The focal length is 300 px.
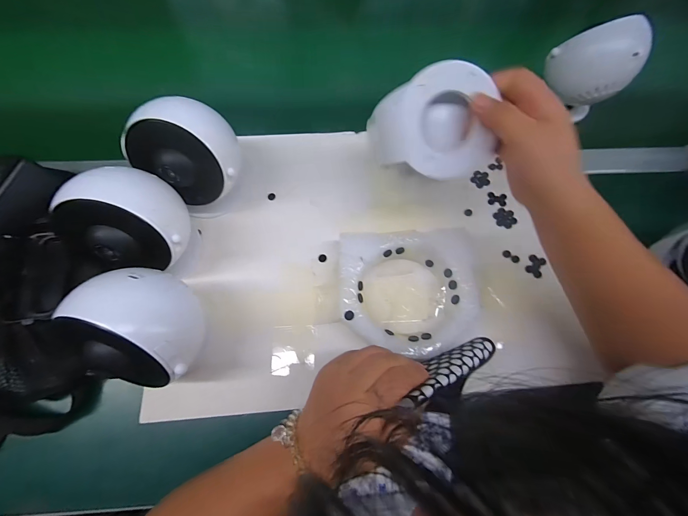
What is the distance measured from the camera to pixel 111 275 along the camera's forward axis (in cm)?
24.2

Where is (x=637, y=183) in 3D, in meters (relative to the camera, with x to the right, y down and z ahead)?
(0.438, -0.111, 0.447)

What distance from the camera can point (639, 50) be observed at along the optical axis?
36.1 centimetres

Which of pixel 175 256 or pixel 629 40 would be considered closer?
pixel 175 256

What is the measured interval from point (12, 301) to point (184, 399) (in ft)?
0.67

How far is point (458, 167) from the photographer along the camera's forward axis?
255 millimetres

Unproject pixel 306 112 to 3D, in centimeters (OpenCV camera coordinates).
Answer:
(-15.5, -60.5, 124.8)

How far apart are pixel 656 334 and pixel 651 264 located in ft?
0.19

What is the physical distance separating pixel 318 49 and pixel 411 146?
105.4 cm

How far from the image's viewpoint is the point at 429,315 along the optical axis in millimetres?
343

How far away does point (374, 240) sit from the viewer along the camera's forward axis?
13.09 inches

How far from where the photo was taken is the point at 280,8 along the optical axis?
980mm

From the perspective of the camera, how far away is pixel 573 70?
394 mm

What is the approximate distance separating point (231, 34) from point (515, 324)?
1.26m

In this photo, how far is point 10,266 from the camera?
313 millimetres

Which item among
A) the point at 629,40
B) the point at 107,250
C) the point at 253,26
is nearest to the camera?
the point at 107,250

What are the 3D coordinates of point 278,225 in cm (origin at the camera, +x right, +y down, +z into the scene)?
(-8.4, -4.2, 38.1)

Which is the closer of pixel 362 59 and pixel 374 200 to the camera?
pixel 374 200

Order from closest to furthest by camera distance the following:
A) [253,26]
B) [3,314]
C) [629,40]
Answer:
[3,314]
[629,40]
[253,26]

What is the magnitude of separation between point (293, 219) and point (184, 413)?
242 mm

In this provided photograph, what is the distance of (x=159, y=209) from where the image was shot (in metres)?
0.28

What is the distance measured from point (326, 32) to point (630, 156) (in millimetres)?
977

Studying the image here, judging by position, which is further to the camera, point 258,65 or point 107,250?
point 258,65
